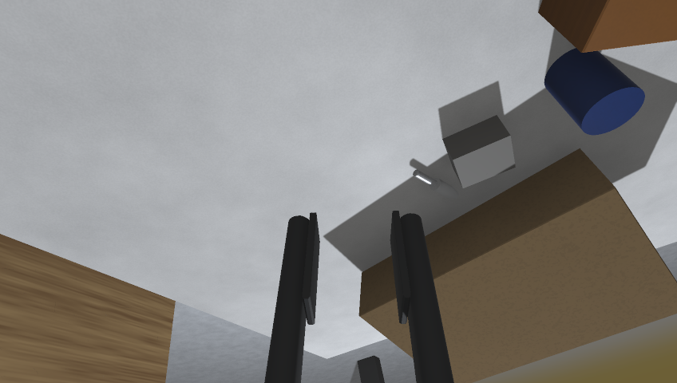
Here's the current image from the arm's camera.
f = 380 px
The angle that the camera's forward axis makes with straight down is 51°.
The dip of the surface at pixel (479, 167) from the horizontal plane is 0°.
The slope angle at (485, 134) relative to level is 90°.
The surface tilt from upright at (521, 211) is 21°.
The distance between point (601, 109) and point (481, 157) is 5.2 cm.
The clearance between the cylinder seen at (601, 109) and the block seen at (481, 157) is 2.4 cm.
